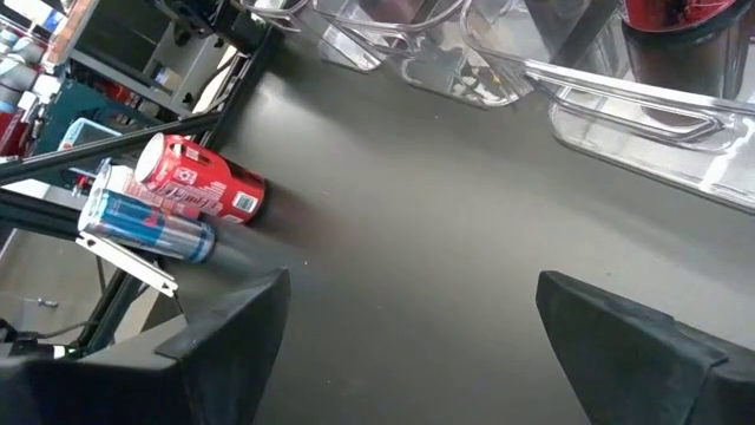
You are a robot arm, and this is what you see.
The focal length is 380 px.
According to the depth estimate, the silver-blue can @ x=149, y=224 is 17 in from the camera.
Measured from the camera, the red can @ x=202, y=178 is 15 in away.
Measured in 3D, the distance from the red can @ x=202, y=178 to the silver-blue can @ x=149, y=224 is 4 in.
